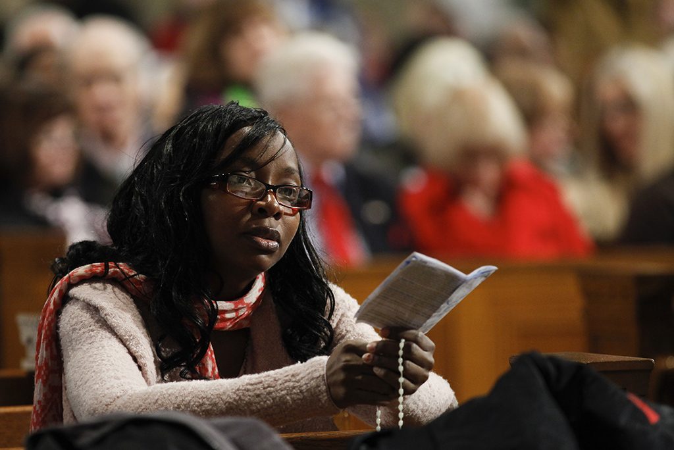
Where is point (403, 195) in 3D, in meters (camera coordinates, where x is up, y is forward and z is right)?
(0.18, 12.78, 0.39)

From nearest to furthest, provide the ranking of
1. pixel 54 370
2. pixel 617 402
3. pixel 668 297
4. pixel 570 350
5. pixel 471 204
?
pixel 617 402 < pixel 54 370 < pixel 668 297 < pixel 570 350 < pixel 471 204

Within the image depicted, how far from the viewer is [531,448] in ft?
9.75

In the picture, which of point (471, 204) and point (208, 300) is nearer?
point (208, 300)

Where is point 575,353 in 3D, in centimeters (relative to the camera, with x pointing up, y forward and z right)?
(-25, 423, 47)

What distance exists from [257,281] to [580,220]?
391 inches

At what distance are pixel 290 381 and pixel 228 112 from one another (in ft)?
2.70

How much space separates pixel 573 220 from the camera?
1386 centimetres

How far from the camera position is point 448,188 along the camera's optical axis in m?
13.2

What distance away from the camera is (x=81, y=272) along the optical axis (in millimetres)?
4203

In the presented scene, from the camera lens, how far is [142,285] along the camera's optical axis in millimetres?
4262

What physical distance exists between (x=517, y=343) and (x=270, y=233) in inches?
270

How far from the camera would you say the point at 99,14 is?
12.7 m

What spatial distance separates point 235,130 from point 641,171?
422 inches

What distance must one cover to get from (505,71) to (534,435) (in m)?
12.0

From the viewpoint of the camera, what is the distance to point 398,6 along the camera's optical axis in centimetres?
1451

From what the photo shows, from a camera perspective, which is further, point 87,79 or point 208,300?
point 87,79

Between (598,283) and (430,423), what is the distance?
602 cm

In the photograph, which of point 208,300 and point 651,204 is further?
point 651,204

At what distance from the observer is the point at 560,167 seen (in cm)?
1484

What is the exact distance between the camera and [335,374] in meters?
3.65

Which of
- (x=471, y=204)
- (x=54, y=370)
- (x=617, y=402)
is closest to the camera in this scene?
(x=617, y=402)

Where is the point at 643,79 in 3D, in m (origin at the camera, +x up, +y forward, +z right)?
(1.02, 15.27, 2.16)
